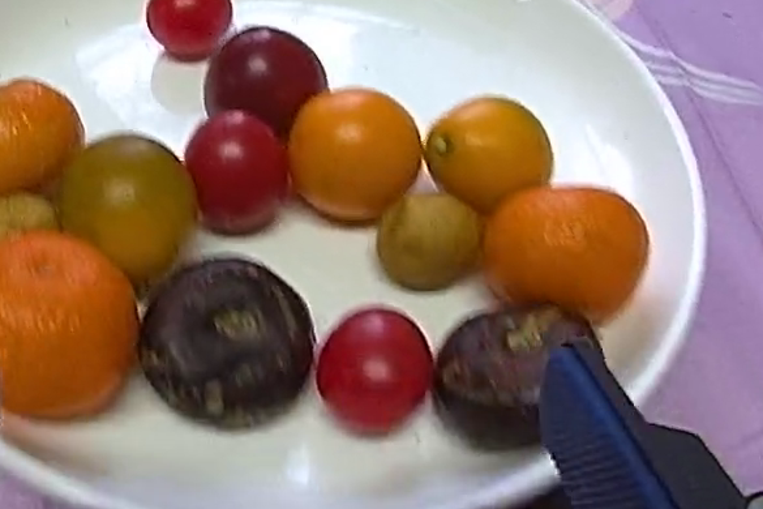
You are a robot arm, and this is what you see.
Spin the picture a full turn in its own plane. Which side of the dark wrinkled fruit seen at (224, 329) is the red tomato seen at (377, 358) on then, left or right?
Right
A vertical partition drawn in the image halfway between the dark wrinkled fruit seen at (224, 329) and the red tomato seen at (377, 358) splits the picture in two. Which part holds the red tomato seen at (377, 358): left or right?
Right
